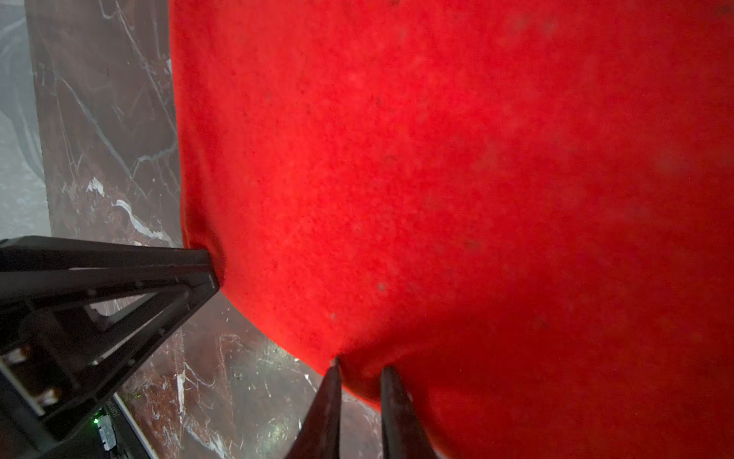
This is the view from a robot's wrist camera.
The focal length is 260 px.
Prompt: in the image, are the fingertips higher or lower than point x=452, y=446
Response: higher

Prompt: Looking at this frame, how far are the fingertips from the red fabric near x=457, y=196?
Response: 2.7 in

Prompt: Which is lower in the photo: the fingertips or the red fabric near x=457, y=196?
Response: the fingertips

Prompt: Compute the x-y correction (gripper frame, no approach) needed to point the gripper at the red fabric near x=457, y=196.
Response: right by 1.2 in / up by 2.5 in

